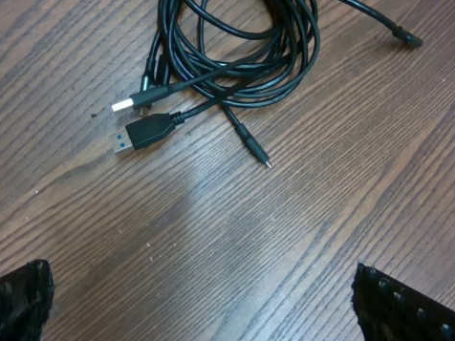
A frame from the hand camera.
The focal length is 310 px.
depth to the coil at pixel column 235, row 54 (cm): 24
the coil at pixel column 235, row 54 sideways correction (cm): 2 right
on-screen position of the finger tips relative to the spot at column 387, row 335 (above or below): above
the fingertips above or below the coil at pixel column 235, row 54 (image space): below
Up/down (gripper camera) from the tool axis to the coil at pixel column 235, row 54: up
